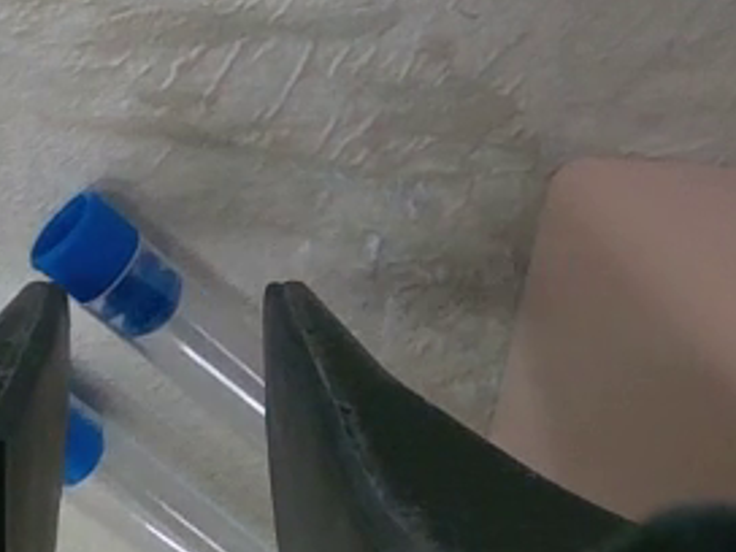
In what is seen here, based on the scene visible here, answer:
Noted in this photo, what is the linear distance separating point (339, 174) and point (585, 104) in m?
0.035

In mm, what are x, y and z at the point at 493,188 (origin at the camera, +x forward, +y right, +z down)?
(170, 17, -13)

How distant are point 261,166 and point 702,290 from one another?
59 millimetres

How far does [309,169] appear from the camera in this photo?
163mm

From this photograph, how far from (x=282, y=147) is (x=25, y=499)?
0.241ft

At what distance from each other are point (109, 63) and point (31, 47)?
0.011 meters

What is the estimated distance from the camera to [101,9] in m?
0.147

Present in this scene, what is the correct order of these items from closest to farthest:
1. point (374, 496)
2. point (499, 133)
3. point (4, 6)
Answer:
point (374, 496)
point (4, 6)
point (499, 133)

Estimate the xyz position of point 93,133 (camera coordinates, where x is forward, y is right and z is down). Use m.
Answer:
(0.155, -0.037, -0.019)

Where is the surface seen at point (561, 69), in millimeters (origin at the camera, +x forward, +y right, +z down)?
(164, 26, -28)

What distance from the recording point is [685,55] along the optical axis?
167 millimetres

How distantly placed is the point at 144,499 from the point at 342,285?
0.046m

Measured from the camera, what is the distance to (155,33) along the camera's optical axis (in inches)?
5.92

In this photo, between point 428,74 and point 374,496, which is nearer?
point 374,496

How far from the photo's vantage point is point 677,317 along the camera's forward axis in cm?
13.8

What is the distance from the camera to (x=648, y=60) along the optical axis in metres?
0.166

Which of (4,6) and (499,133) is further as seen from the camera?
(499,133)

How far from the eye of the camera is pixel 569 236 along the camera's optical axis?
166mm

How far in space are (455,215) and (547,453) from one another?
3.5 centimetres

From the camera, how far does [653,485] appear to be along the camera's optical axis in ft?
0.456

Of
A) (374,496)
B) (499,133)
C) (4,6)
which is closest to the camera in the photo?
(374,496)

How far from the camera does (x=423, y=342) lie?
7.06 inches

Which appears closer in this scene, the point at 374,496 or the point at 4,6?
the point at 374,496
